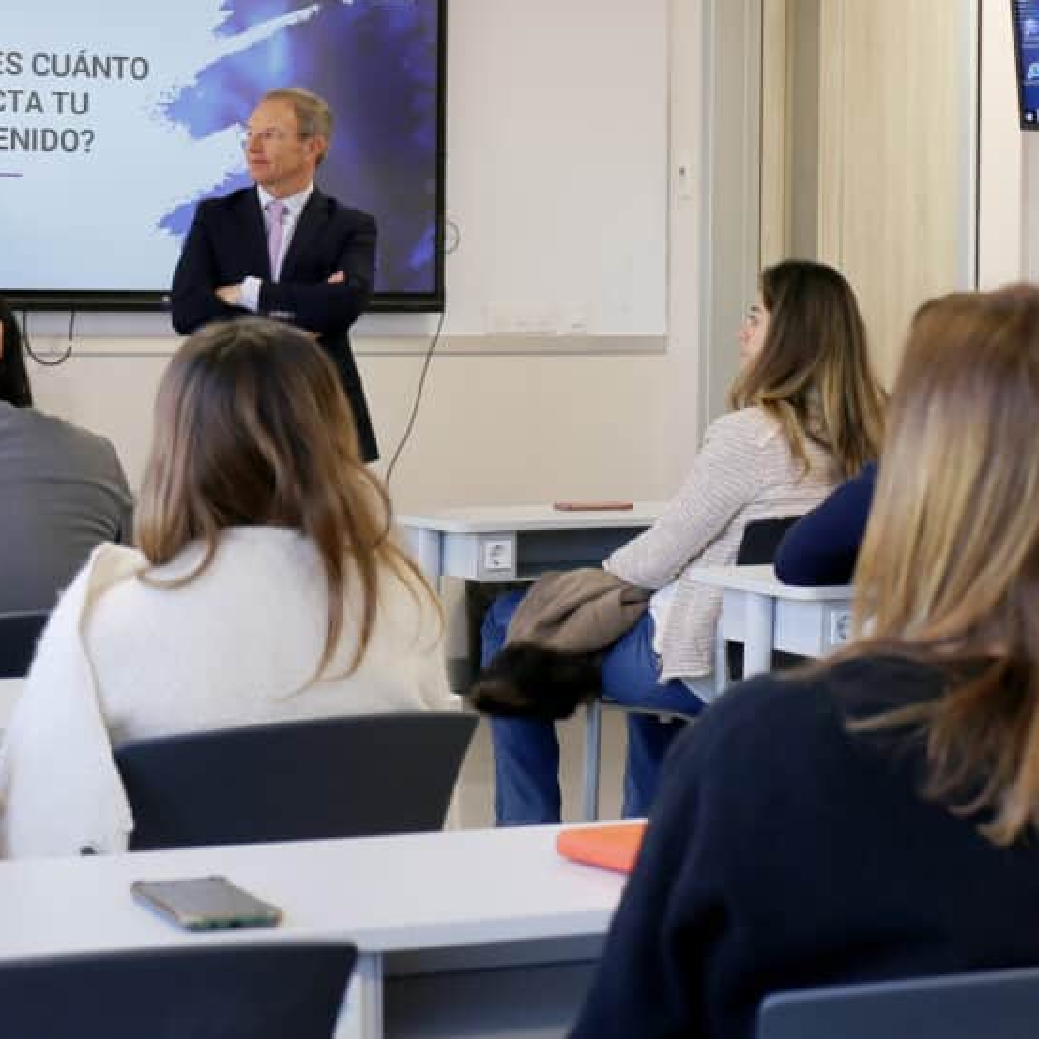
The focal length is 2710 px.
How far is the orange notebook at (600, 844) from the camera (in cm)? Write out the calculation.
Edge pixels: (554, 845), (641, 845)
Real size: about 7.6 cm
Size in pixels = 641 - 554 = 87 px
Distance = focal length * real size / size in pixels = 2710 * 7.6 / 87 = 236.7 cm
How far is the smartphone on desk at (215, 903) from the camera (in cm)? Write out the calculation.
Edge pixels: (130, 885), (282, 919)
Real size: about 11.9 cm
Size in pixels = sqrt((282 - 130)^2 + (919 - 885)^2) = 156 px
Distance = focal length * real size / size in pixels = 2710 * 11.9 / 156 = 206.7 cm
